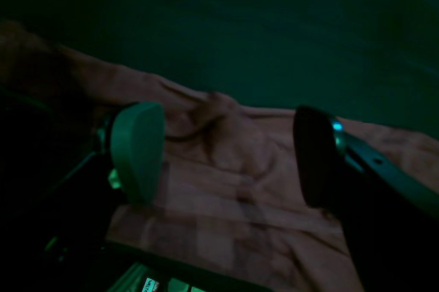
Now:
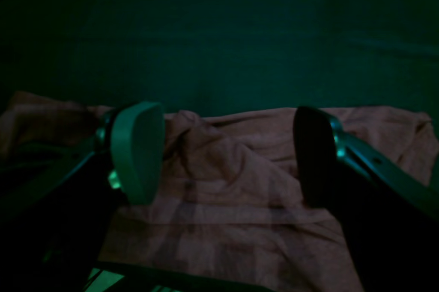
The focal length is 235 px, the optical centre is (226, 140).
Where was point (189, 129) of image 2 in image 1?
[224, 115]
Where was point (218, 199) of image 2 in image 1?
[238, 194]
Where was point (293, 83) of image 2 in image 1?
[336, 88]
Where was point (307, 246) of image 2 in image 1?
[320, 255]
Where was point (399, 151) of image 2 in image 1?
[423, 178]
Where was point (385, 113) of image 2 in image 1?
[419, 139]
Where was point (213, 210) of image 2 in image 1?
[231, 204]
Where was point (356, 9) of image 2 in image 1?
[413, 26]
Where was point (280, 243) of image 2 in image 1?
[294, 249]
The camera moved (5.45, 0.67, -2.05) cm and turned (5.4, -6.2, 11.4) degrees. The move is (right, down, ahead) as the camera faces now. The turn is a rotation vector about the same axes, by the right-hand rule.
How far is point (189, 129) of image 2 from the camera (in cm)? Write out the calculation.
In image 1: (224, 115)
Lens distortion: small
Without the rotation = (224, 115) rotated by (-5.4, 6.2, -11.4) degrees = (247, 135)
Shift in x = 247 − 189 = 58 px
Pixels from centre = 247 − 226 = 21 px
Depth = (focal length × move right − pixels from centre × move ahead) / shift = (235 × 5.45 − 21 × (-2.05)) / 58 = (1280.75 − (-43.05)) / 58 = 1323.8 / 58 = 22.8 cm
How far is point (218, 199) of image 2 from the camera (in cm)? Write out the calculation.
In image 1: (238, 194)
Lens distortion: small
Without the rotation = (238, 194) rotated by (-5.4, 6.2, -11.4) degrees = (277, 213)
Shift in x = 277 − 218 = 59 px
Pixels from centre = 277 − 226 = 51 px
Depth = (focal length × move right − pixels from centre × move ahead) / shift = (235 × 5.45 − 51 × (-2.05)) / 59 = (1280.75 − (-104.55)) / 59 = 1385.3 / 59 = 23.5 cm
